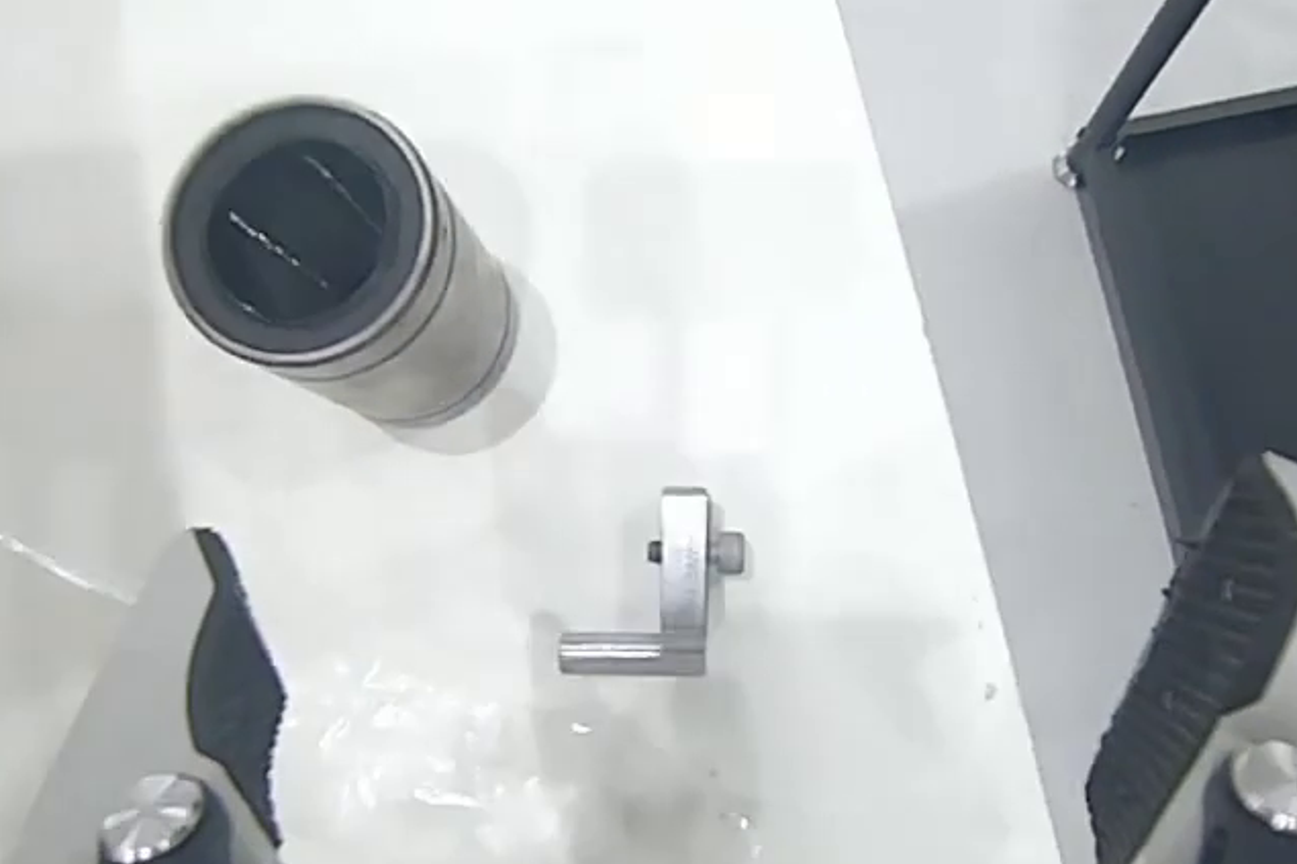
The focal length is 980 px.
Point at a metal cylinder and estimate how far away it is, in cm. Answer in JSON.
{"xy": [325, 260], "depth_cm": 21.6}
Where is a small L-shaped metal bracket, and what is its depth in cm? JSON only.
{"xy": [687, 544], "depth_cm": 21.2}
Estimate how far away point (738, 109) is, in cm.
24.8
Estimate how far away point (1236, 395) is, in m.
0.789
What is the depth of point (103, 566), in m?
0.238
